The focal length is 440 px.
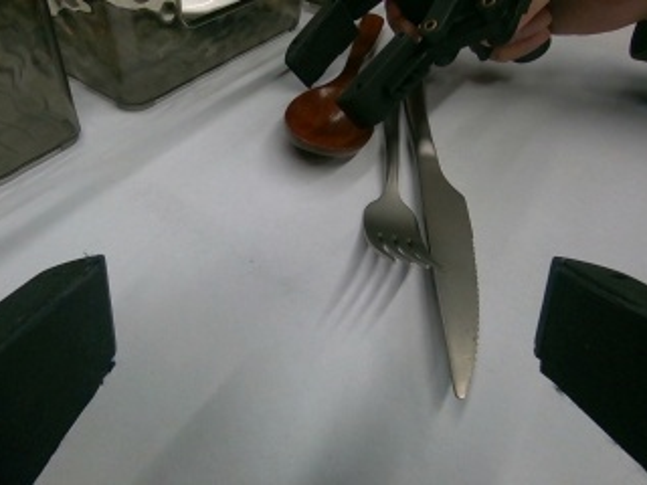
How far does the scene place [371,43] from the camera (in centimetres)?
28.0

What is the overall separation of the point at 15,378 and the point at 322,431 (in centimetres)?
8.8

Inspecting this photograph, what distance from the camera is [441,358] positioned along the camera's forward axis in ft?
0.493

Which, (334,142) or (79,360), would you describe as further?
(334,142)

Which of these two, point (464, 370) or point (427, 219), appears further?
point (427, 219)

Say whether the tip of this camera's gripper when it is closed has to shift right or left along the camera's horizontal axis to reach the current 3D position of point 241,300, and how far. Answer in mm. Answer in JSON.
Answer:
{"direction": "left", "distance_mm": 28}

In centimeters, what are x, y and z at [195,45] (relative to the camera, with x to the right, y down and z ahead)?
(-6.5, -9.9, 21.5)

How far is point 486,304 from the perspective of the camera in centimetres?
16.9

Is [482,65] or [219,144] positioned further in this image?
[482,65]

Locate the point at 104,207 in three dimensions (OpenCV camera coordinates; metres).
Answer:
(-0.085, -0.014, 0.164)

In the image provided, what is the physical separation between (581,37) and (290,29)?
0.242 m

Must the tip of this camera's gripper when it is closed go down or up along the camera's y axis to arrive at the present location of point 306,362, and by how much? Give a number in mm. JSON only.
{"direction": "down", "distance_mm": 31}

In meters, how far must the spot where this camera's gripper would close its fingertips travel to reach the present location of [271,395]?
0.044

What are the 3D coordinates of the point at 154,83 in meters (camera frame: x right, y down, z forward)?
(-0.081, -0.076, 0.203)

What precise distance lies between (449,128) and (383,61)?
74 millimetres

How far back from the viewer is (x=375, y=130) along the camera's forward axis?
0.230 meters

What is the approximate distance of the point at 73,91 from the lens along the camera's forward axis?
0.677ft

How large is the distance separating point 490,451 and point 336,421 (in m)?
0.046

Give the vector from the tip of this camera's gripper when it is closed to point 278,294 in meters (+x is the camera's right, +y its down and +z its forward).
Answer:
(-0.016, 0.011, 0.040)

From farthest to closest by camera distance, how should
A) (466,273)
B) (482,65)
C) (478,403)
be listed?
(482,65)
(466,273)
(478,403)

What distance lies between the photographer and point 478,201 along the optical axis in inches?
8.20

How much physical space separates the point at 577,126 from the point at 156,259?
9.89 inches

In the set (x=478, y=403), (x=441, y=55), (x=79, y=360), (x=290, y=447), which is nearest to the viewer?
(x=79, y=360)

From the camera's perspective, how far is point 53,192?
163mm

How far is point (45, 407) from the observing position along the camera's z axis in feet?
0.215

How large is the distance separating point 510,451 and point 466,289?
54 mm

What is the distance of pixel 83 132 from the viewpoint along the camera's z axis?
18.8cm
